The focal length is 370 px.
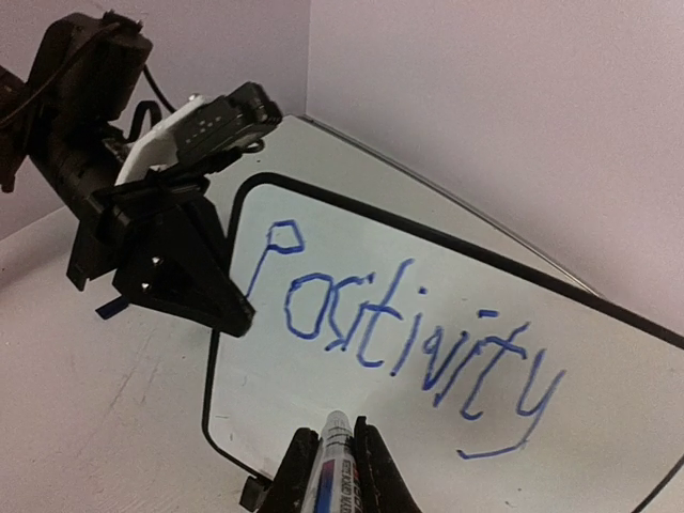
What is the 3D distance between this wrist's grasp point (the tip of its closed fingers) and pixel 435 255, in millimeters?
96

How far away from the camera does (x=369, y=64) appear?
23.24 inches

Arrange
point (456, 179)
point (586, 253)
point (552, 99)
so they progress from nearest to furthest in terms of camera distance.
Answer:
1. point (552, 99)
2. point (586, 253)
3. point (456, 179)

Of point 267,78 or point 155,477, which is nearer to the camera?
point 155,477

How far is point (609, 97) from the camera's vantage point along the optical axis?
322 mm

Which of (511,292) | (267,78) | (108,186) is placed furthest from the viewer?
(267,78)

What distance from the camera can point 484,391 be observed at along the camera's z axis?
0.167 m

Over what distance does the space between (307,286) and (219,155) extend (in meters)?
0.084

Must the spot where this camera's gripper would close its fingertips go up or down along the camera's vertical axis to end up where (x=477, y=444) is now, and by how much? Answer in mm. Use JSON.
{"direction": "down", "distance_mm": 49}

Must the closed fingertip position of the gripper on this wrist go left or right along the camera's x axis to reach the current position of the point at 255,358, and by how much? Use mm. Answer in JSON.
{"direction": "left", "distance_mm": 49}

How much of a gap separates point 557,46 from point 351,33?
37.1 cm

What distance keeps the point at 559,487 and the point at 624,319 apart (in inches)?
4.35

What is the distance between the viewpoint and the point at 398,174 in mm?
584

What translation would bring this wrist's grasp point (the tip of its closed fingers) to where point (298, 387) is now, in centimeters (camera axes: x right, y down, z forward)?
(-2.3, 2.4, 11.4)

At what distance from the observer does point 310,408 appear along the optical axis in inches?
8.18

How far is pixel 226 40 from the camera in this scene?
56.3 centimetres

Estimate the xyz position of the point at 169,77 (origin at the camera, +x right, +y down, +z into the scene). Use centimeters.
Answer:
(-27.8, -30.8, 53.0)

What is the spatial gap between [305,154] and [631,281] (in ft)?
1.829

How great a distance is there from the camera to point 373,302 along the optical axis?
0.178m

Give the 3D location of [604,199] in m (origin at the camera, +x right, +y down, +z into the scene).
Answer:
(0.352, -0.079, 0.387)

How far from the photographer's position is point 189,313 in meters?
0.207

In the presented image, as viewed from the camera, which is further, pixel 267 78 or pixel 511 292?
pixel 267 78

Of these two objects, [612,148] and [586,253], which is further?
[586,253]

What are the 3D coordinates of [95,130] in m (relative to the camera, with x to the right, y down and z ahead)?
(-0.157, -0.085, 0.198)

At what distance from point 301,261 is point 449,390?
0.331 feet

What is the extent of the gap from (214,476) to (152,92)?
22.10 inches

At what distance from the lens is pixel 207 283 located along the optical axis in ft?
0.653
